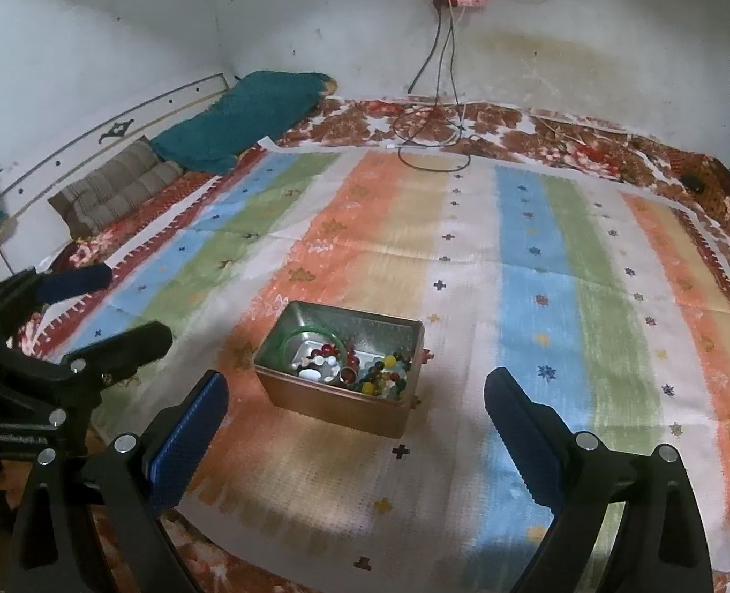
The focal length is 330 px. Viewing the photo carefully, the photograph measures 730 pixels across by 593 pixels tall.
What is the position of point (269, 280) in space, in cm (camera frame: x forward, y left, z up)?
(45.0, 13.5, 2.1)

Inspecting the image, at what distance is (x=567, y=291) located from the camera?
397 millimetres

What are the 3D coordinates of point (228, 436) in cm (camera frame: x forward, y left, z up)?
(28.4, 13.4, -13.9)

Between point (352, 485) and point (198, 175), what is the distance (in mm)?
859

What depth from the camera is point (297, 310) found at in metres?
0.343

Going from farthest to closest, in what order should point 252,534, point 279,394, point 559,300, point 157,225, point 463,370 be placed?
point 157,225
point 559,300
point 463,370
point 279,394
point 252,534

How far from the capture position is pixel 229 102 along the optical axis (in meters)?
0.879

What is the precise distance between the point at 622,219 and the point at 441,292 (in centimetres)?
47.8

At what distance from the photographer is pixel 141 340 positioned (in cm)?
11.2

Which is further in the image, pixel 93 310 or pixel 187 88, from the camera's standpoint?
pixel 187 88

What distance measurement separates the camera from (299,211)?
590mm

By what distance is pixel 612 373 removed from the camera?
298 mm

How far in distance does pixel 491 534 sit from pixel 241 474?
0.730ft

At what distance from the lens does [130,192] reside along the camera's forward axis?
27.16 inches

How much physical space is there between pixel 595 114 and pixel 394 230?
2.941 feet

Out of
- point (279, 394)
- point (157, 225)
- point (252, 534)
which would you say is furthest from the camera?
point (157, 225)

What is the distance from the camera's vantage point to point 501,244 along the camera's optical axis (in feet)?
1.573

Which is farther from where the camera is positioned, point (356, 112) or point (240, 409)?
point (356, 112)

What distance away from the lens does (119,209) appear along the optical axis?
2.143ft

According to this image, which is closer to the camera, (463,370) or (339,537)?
(339,537)

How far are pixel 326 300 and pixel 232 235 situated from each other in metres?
0.259

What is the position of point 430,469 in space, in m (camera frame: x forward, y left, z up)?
(0.255, -0.057, -0.151)

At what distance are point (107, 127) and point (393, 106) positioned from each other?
959 millimetres
